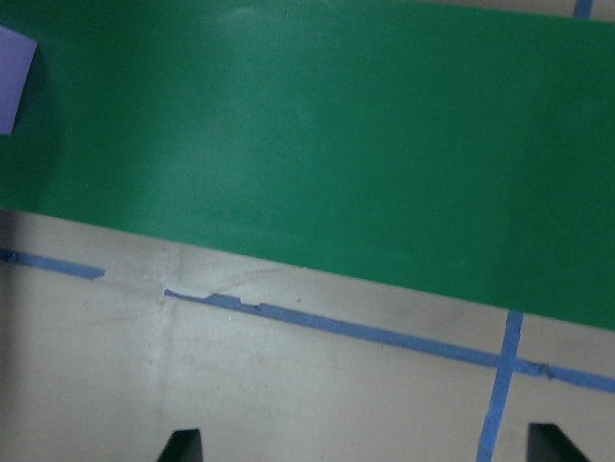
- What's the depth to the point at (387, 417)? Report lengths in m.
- 0.374 m
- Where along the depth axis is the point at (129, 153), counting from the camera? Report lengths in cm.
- 32.4 cm
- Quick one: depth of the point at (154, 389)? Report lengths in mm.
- 415 mm
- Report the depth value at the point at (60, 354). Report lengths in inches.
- 17.0 in
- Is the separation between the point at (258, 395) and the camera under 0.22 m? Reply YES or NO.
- NO
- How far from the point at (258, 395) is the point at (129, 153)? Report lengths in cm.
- 19.7 cm
